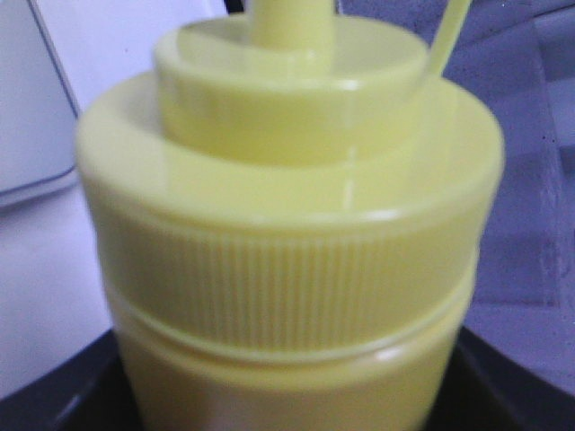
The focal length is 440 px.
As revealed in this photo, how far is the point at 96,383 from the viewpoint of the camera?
0.220ft

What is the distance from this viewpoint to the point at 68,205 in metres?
0.217

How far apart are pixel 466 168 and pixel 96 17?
0.744 ft

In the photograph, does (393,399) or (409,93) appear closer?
(393,399)

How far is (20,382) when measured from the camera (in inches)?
7.72

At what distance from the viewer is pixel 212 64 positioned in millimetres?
60

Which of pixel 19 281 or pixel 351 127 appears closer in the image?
pixel 351 127

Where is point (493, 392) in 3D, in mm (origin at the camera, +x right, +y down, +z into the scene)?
(31, 28, 67)

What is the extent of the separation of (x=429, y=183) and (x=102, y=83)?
232 mm

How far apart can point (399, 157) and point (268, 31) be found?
2.9 centimetres

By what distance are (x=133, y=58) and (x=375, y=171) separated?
0.843 feet

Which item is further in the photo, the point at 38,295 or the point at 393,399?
the point at 38,295

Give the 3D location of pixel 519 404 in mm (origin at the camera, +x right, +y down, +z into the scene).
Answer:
(33, 28, 64)

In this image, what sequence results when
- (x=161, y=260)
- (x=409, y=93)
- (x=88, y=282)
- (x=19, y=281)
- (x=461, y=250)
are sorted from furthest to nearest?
(x=88, y=282), (x=19, y=281), (x=461, y=250), (x=409, y=93), (x=161, y=260)

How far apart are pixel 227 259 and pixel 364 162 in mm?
26

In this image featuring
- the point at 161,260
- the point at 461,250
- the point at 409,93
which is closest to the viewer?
the point at 161,260

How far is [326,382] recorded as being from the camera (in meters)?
0.062

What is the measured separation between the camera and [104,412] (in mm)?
70

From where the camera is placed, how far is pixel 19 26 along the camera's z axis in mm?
195

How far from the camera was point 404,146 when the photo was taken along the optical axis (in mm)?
78

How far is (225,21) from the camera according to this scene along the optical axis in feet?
0.236

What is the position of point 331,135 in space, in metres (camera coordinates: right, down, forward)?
(0.006, -0.010, 0.061)
